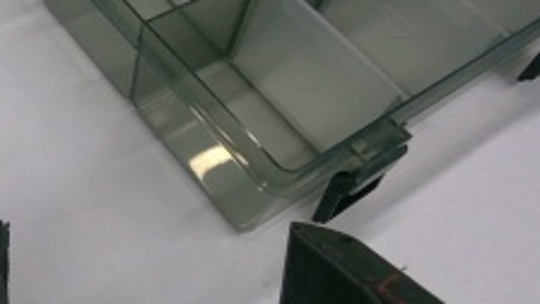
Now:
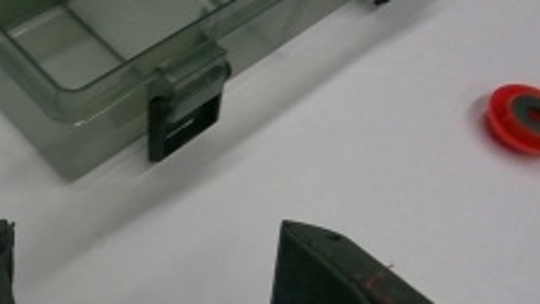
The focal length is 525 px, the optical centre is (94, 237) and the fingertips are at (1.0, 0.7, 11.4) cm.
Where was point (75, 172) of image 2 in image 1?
[250, 226]
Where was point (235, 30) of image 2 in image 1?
[416, 115]
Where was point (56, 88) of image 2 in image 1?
[275, 165]
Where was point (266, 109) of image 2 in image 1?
[413, 177]
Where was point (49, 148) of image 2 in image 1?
[222, 198]
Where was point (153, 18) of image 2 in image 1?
[333, 91]
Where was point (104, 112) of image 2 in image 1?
[303, 185]
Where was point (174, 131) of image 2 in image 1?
[345, 199]
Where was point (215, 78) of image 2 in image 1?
[395, 158]
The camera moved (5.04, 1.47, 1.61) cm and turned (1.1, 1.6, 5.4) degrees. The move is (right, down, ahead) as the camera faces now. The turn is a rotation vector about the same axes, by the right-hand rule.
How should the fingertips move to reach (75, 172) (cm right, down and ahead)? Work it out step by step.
Same point in image 1: (250, 226)
Lens distortion: small
With the camera's turn undone = (250, 226) rotated by (-1.1, -1.6, -5.4) degrees = (233, 222)
Disparity in x = 233 - 75 = 158 px
Pixels from centre = 233 - 94 = 139 px
Depth = (focal length * move right - pixels from centre * move ahead) / disparity = (525 * 5.04 - 139 * 1.61) / 158 = (2646 - 223.79) / 158 = 2422.21 / 158 = 15.3 cm
Right of the camera = (x - centre x) * depth / focal length = (75 - 94) * 15.3 / 525 = -0.6 cm
Down from the camera = (y - centre y) * depth / focal length = (172 - 237) * 15.3 / 525 = -1.9 cm
Offset = (right, down, depth) - fingertips = (-0.6, -1.9, 15.3) - (1.0, 0.7, 11.4) = (-1.6, -2.6, 3.9) cm
Between the fingers? no
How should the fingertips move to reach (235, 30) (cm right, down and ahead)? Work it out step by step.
Same point in image 1: (416, 115)
Lens distortion: small
With the camera's turn undone = (416, 115) rotated by (-1.1, -1.6, -5.4) degrees = (383, 99)
Disparity in x = 383 - 235 = 148 px
Pixels from centre = 383 - 94 = 289 px
Depth = (focal length * move right - pixels from centre * move ahead) / disparity = (525 * 5.04 - 289 * 1.61) / 148 = (2646 - 465.29) / 148 = 2180.71 / 148 = 14.7 cm
Right of the camera = (x - centre x) * depth / focal length = (235 - 94) * 14.7 / 525 = 3.9 cm
Down from the camera = (y - centre y) * depth / focal length = (30 - 237) * 14.7 / 525 = -5.8 cm
Offset = (right, down, depth) - fingertips = (3.9, -5.8, 14.7) - (1.0, 0.7, 11.4) = (2.9, -6.5, 3.3) cm
Between the fingers? no
